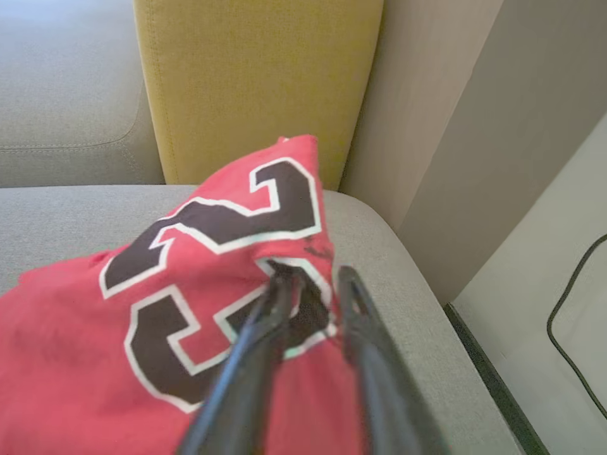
The depth of the spot at (350,155) is 55.1 centimetres.
Of the spot at (294,83) and the spot at (436,352), the one in front from the camera's view is the spot at (436,352).
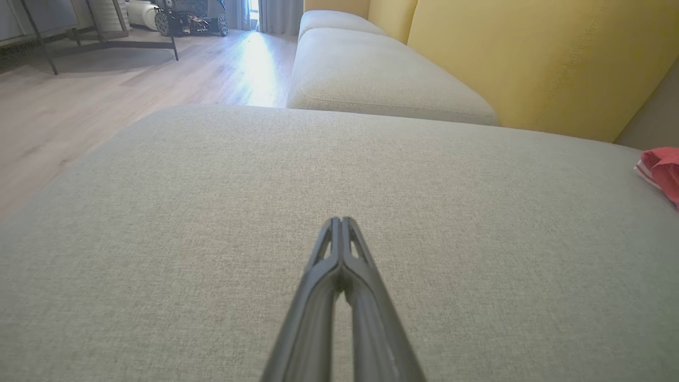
The depth of the spot at (535,224) is 25.5 centimetres.
Of the spot at (109,17) and the spot at (502,70), the one in front from the camera's view is the spot at (502,70).
